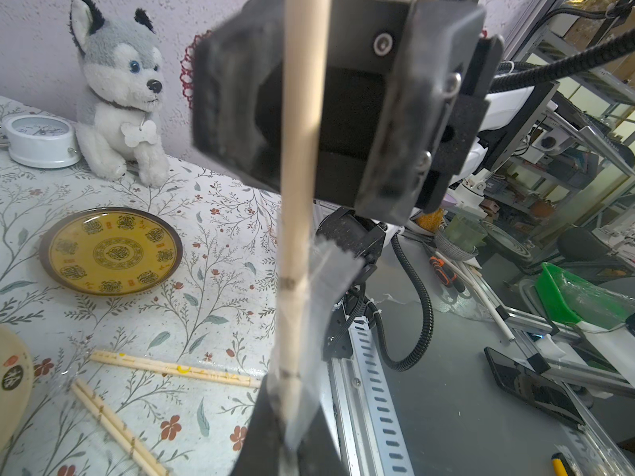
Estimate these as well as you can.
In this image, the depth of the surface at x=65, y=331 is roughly 0.24 m.
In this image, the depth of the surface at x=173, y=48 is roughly 0.49 m.
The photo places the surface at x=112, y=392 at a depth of 0.23 m.
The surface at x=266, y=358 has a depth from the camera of 0.33 m.
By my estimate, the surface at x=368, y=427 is 0.32 m from the camera.
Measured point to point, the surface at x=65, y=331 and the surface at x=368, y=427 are 0.34 m apart.
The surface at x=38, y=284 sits 0.26 m from the camera.
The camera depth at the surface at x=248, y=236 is 0.49 m.
